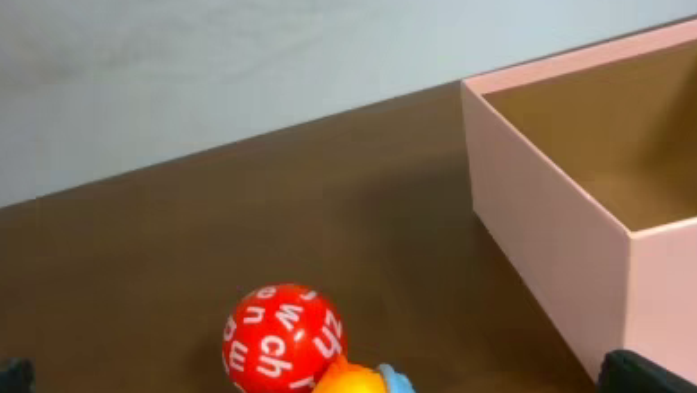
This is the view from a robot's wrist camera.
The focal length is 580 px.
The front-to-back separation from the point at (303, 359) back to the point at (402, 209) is 16.9cm.
